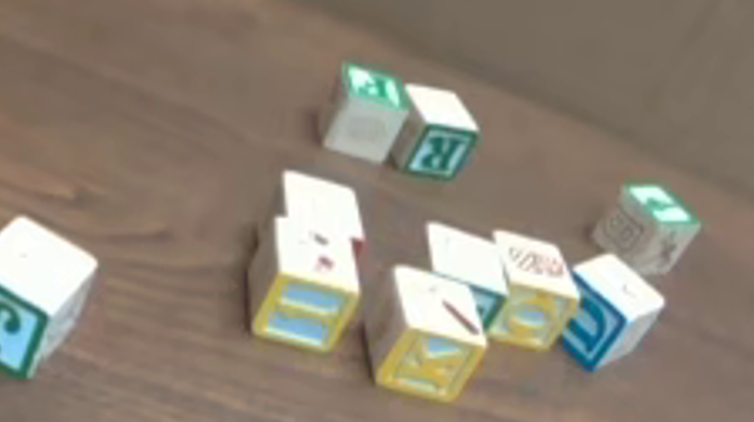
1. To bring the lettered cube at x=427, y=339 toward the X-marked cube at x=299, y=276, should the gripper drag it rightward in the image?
No
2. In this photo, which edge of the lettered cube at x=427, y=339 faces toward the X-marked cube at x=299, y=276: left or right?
Left
